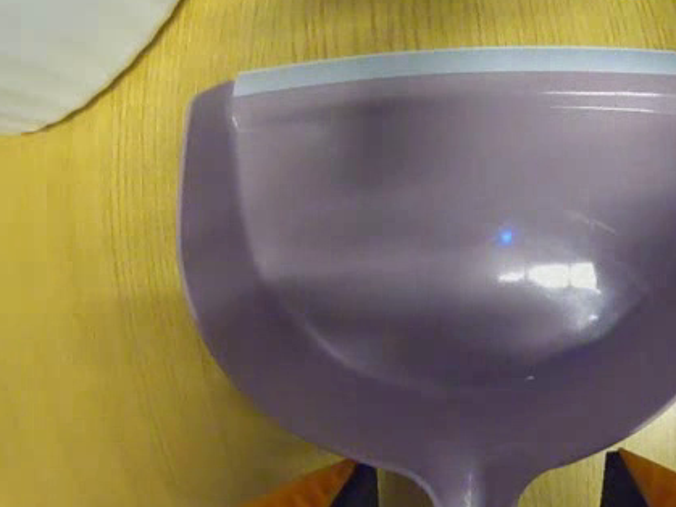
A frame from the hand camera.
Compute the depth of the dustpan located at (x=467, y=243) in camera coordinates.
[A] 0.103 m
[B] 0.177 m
[B]
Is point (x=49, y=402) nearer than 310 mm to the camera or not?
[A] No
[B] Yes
[B]
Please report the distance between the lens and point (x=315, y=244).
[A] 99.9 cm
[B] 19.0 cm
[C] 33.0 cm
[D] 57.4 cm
[B]
